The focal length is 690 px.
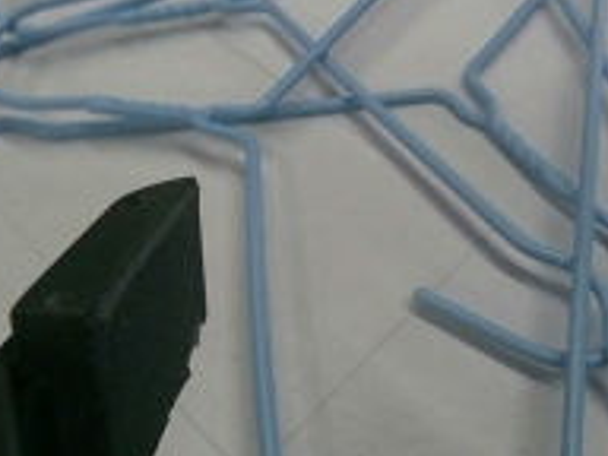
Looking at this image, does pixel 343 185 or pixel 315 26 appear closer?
pixel 343 185

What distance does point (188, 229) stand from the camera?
95mm

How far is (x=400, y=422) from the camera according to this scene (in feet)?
0.543

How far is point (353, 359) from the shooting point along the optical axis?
176mm

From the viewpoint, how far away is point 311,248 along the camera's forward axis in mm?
194

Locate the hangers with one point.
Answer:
[334,96]

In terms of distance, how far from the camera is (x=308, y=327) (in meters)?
0.182

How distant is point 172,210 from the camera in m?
0.090

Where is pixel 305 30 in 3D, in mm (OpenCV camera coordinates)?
(1, -70, 240)

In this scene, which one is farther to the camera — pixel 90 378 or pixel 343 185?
pixel 343 185

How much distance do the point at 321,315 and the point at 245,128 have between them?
7.1 centimetres

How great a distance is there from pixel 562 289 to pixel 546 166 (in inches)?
1.52

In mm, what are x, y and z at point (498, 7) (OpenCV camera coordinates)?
(70, -79, 238)

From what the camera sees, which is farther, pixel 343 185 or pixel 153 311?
pixel 343 185

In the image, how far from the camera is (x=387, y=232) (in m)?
0.194

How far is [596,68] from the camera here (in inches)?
8.45

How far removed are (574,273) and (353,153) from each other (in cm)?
7.4

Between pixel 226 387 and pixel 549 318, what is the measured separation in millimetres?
84
